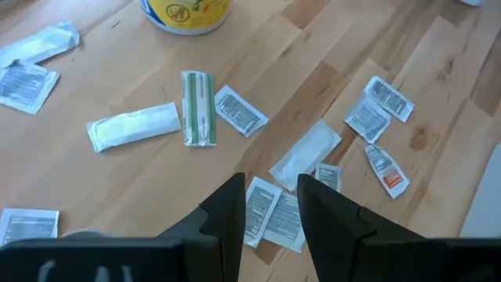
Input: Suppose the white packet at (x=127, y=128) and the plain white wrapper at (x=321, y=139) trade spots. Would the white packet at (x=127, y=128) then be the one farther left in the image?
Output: No.
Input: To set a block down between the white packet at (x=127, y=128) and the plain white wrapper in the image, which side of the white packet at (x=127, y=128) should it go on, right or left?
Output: Right.
